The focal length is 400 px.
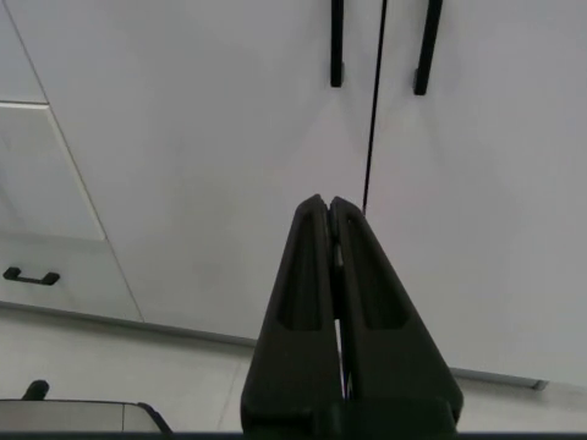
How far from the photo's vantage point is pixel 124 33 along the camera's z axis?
15.59 inches

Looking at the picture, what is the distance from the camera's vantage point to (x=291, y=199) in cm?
48.0

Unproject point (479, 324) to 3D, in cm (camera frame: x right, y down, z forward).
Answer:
(25.5, 14.3, 54.3)

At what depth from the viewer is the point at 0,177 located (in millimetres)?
563

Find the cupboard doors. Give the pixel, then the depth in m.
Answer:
(498, 183), 0.405 m

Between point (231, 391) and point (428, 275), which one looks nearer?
point (428, 275)

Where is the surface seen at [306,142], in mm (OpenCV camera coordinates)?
(14, -82, 426)

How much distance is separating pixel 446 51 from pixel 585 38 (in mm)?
104

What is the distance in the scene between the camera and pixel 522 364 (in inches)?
22.85

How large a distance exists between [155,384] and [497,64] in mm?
727

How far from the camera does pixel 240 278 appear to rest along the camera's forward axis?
59.3cm

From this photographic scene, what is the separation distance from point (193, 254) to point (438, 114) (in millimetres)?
378

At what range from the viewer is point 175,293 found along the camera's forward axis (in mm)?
652

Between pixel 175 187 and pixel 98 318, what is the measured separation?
0.489 meters

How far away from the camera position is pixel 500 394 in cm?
68.7

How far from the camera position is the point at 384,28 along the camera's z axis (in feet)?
1.113

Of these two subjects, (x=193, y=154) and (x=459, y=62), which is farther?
(x=193, y=154)
